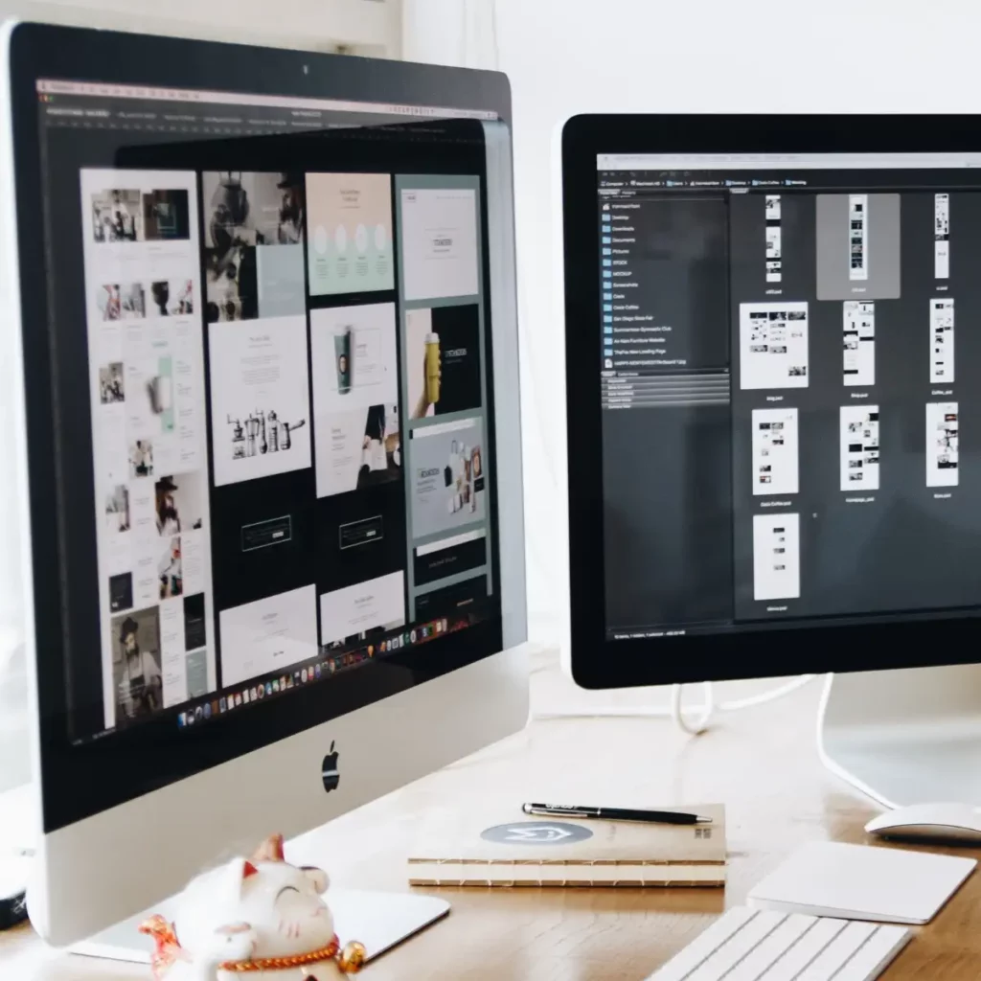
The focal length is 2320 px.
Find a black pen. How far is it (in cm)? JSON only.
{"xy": [615, 813], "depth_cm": 148.7}
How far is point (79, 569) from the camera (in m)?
1.197
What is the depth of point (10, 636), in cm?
166.9
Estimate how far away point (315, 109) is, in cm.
132.7
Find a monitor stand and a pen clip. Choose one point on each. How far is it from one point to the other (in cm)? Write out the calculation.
Monitor stand: pixel (345, 909), depth ≈ 139.0 cm
Pen clip: pixel (556, 811), depth ≈ 151.0 cm
Gap across the image ≈ 13.6 cm
Depth gap = 151.0 - 139.0 = 12.0 cm
Distance = sqrt(gap across the image^2 + depth gap^2) = sqrt(13.6^2 + 12.0^2) = 18.1 cm
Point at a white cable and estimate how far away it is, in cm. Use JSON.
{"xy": [680, 710], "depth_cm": 172.1}
